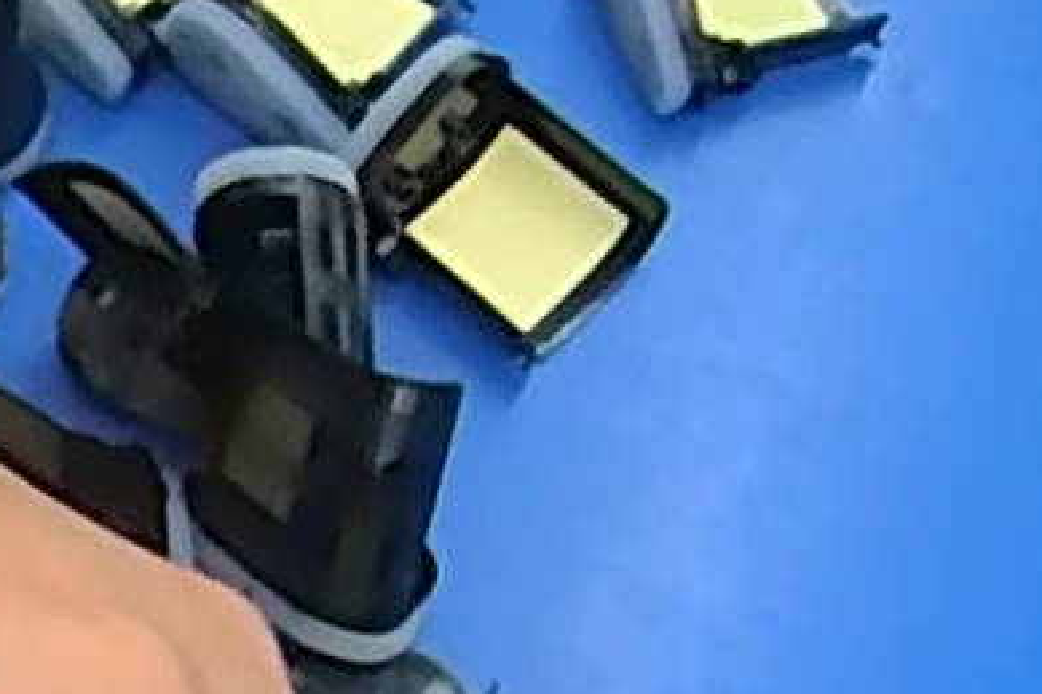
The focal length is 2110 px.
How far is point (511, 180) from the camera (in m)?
0.306
